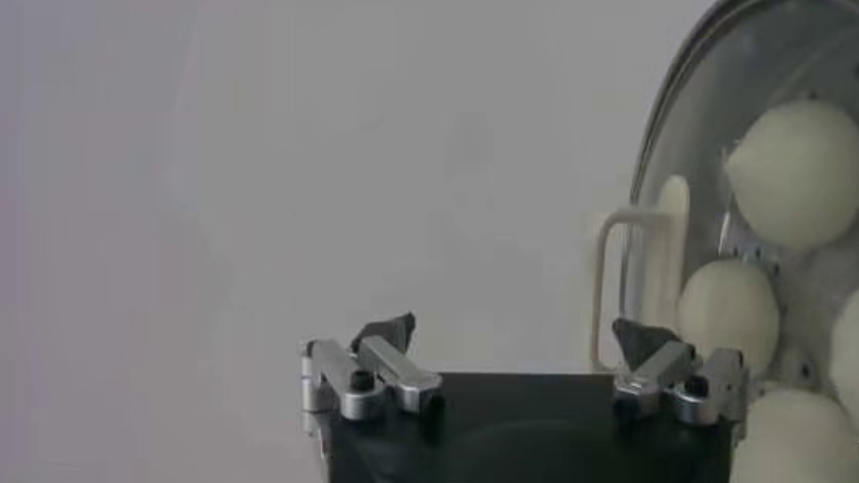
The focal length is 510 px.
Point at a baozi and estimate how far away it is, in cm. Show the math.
Location: (796, 172)
Edges: (776, 107), (826, 243)
Span in pixels = √((826 − 776)² + (243 − 107)²) = 145 px
Actual span ≈ 7.7 cm
Depth = focal length × actual span ÷ span in pixels = 510 × 7.7 ÷ 145 = 27.1 cm
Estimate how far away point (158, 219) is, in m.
0.55
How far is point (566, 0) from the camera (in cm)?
55.5
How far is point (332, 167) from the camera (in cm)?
55.5
